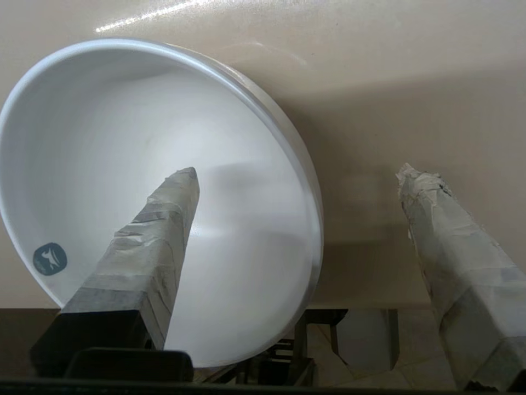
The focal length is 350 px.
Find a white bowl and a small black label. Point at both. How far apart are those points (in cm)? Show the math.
White bowl: at (126, 110), depth: about 12.5 cm
Small black label: at (49, 255), depth: about 13.4 cm
Gap across the image: about 6.3 cm
Depth gap = 13.4 - 12.5 = 0.9 cm
Distance = sqrt(gap across the image^2 + depth gap^2) = sqrt(6.3^2 + 0.9^2) = 6.4 cm
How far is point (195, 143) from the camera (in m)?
0.138
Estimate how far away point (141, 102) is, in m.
0.124
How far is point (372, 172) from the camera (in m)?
0.149
